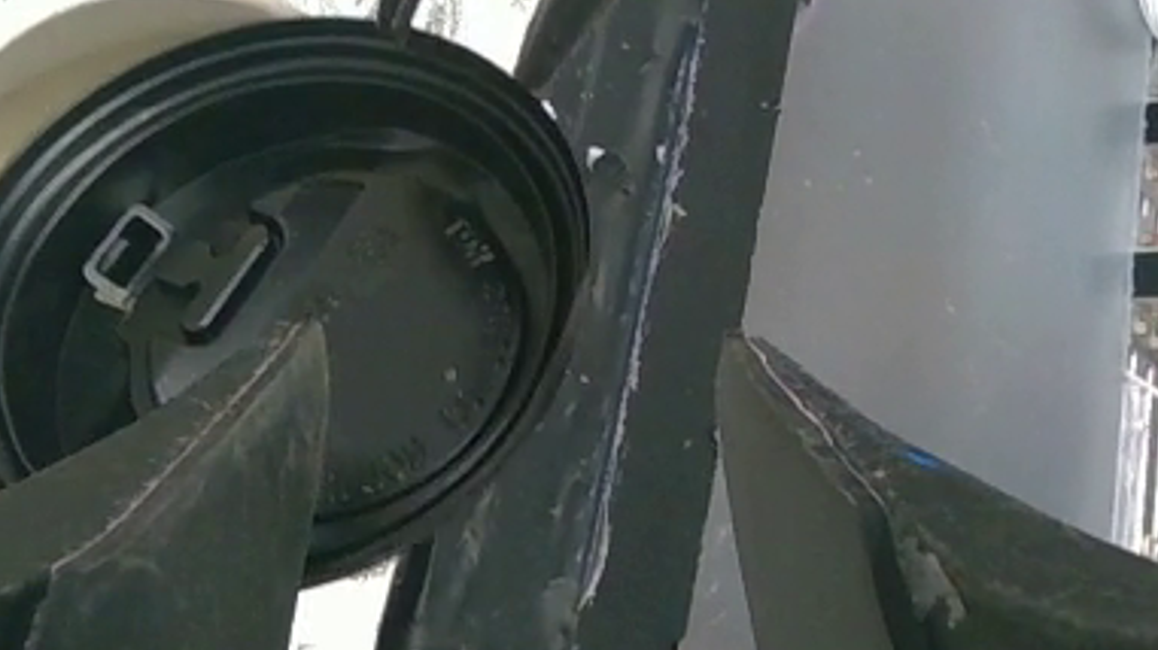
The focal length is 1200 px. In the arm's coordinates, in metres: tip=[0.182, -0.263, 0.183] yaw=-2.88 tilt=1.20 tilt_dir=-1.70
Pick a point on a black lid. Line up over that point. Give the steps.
Black lid: pixel (351, 174)
Spot straight below the gripper: (346, 365)
Error right in the picture ≈ 0.003 m
Error up in the picture ≈ 0.029 m
Picture right, in the arm's axes = (cos(yaw), sin(yaw)) = (cos(-2.88), sin(-2.88)) = (-0.966, -0.259)
Picture up, in the arm's axes = (-sin(yaw), cos(yaw)) = (0.259, -0.966)
Move = error right · picture right + error up · picture up = 0.003 · (-0.966, -0.259) + 0.029 · (0.259, -0.966) = (0.005, -0.029) m
Target = tip + move = (0.182, -0.263) + (0.005, -0.029) = (0.187, -0.292) m
Distance to move = √(0.005² + (-0.029)²) = 0.029 m
Lined up before moving (within 0.02 m)? 0.029 ≥ 0.02, so no
